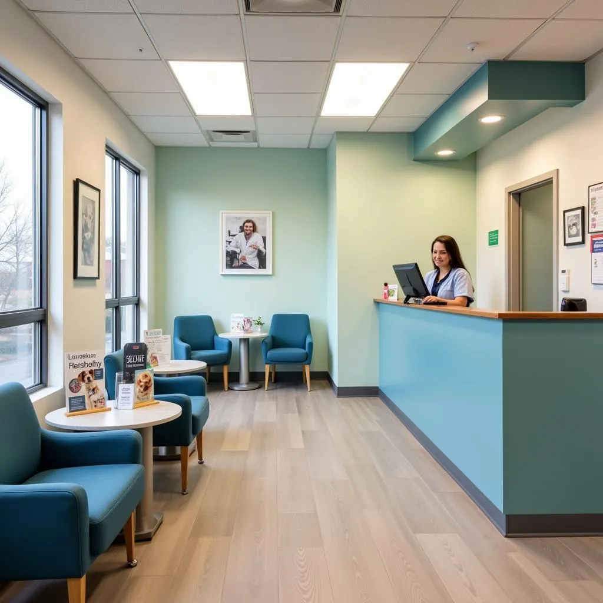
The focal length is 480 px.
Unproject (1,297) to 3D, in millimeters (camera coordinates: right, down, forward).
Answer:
(-1617, -24, 2596)

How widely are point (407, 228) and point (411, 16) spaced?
97.4 inches

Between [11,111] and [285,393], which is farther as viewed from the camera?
[285,393]

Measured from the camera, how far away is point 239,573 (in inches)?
77.5

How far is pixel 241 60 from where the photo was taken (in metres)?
3.37

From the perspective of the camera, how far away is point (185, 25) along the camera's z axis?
2.91 metres

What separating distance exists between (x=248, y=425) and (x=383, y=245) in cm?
230

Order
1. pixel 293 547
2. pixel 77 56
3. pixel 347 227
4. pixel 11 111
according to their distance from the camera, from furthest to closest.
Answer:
pixel 347 227 > pixel 77 56 > pixel 11 111 > pixel 293 547

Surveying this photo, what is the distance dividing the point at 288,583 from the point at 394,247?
3.73 m

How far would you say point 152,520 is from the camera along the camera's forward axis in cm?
232

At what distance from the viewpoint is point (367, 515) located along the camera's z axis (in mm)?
2475

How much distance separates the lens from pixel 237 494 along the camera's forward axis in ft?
8.97

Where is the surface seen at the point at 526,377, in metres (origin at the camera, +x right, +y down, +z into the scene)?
(1.06, 0.36, 2.27)

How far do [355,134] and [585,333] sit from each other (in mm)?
3426

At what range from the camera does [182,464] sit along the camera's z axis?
9.04 ft

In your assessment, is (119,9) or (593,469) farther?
(119,9)

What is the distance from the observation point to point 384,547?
216 cm

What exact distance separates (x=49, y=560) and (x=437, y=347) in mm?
2468

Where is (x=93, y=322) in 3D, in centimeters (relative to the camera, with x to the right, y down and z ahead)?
(-158, 16, 366)

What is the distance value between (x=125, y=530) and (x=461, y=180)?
14.9 feet

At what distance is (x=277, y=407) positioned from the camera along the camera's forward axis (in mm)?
4688

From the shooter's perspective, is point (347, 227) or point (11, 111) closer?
point (11, 111)

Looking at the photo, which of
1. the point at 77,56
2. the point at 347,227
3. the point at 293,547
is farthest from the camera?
the point at 347,227
